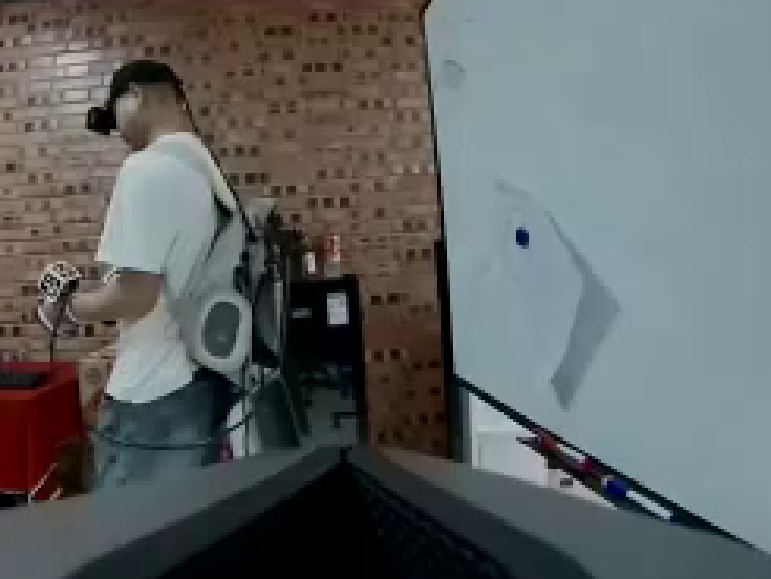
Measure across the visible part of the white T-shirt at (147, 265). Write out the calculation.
Actual span ≈ 19.7 cm
Endpoints: (99, 258), (193, 273)
Apparent span = √((193 − 99)² + (273 − 258)²) = 95 px
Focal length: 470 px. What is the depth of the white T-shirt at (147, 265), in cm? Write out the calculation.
Distance = focal length × actual span ÷ apparent span = 470 × 19.7 ÷ 95 = 97.5 cm
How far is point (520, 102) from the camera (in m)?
0.692
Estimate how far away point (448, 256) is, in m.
1.002
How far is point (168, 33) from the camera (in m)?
1.755
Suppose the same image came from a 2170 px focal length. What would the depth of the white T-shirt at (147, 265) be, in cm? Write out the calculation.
Distance = focal length × actual span ÷ apparent span = 2170 × 19.7 ÷ 95 = 450.0 cm
